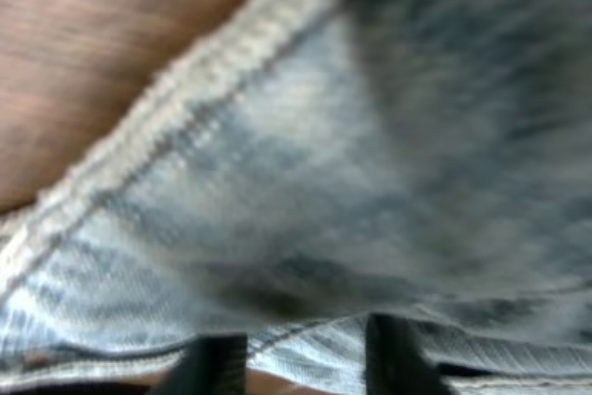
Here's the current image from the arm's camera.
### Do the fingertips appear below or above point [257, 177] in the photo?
Below.

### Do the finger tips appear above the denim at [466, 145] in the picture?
No.

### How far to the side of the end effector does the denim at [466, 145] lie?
1.6 centimetres right.

